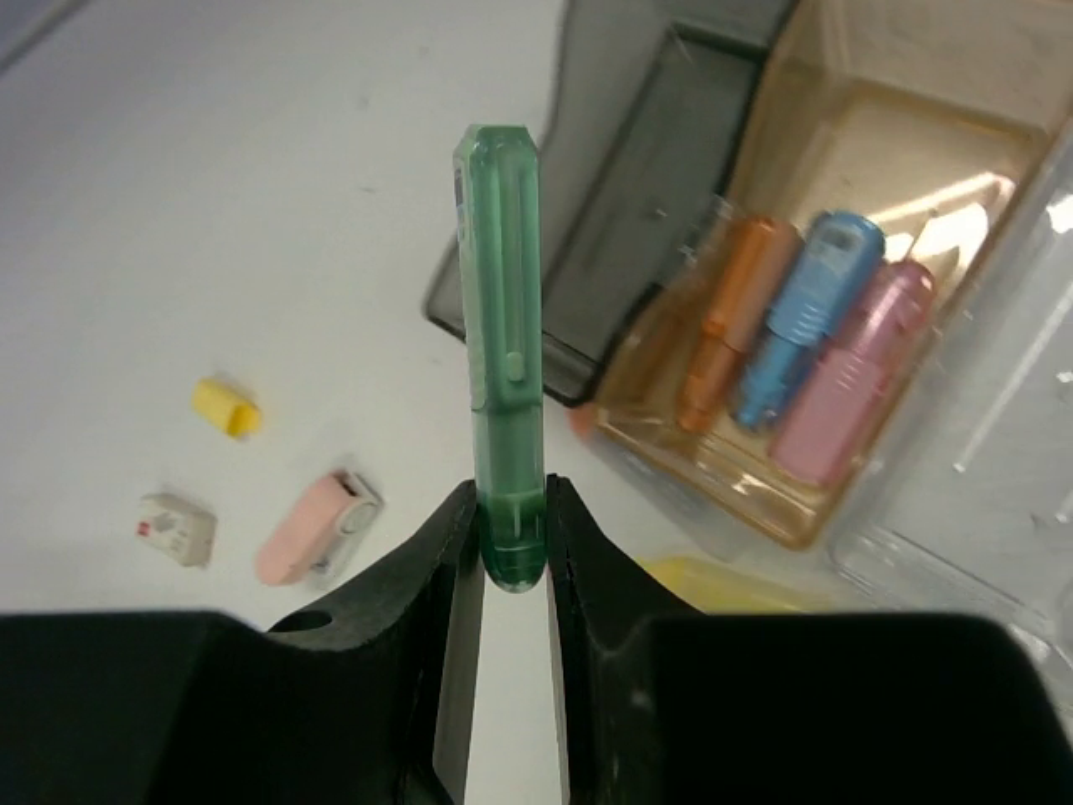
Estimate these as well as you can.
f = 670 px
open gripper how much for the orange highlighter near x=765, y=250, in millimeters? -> Roughly 19 mm.
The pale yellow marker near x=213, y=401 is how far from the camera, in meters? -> Roughly 0.391 m.
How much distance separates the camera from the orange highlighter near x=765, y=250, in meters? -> Roughly 0.232 m.
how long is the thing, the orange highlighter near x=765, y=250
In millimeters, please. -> Roughly 81 mm.
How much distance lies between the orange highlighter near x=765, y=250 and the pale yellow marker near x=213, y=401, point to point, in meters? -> Roughly 0.319 m.
